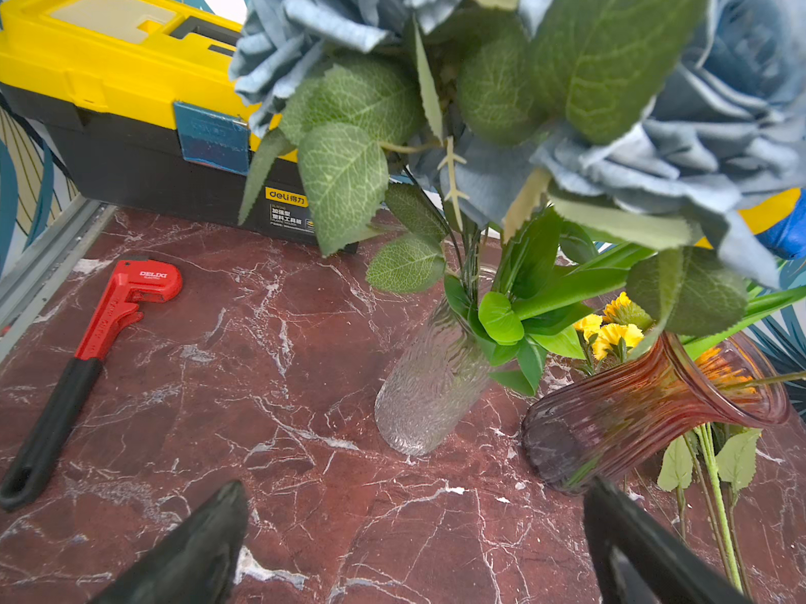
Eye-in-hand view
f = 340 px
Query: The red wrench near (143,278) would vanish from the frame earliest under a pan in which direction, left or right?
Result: right
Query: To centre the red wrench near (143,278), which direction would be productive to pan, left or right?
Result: left
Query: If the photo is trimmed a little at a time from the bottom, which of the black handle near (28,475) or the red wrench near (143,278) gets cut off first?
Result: the black handle
